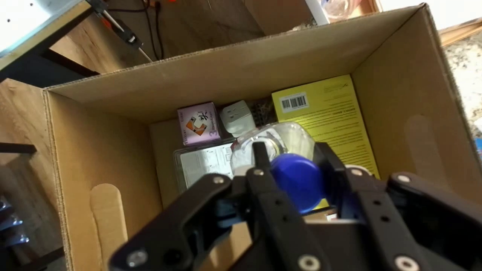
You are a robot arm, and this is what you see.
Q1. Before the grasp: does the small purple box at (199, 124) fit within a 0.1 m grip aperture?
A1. yes

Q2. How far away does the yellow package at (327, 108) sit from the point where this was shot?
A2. 0.472 m

